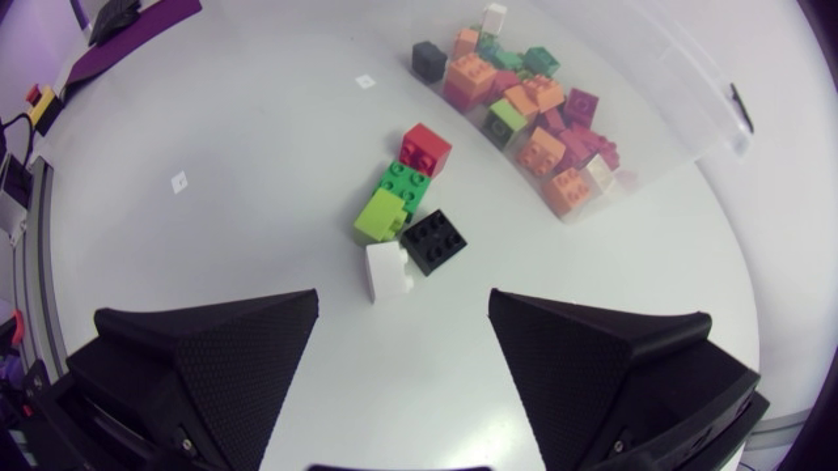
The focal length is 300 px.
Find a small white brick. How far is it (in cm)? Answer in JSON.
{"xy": [390, 283], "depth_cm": 16.6}
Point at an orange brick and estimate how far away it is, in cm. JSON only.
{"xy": [540, 156], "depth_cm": 21.5}
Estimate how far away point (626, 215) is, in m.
0.256
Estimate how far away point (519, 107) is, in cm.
20.2
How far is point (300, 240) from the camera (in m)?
0.200
